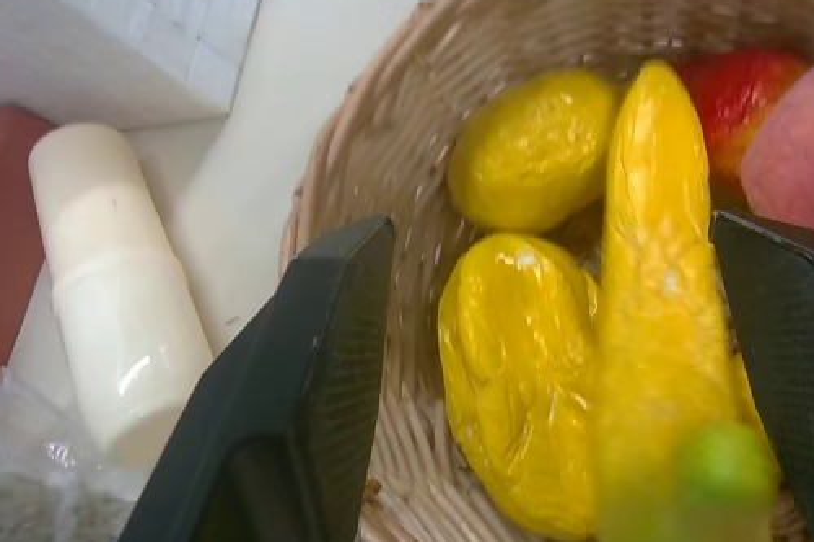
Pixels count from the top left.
the yellow fruit at <520, 303> length (metres)	0.08
the yellow fruit at <520, 303> distance from viewpoint (metres)	0.19
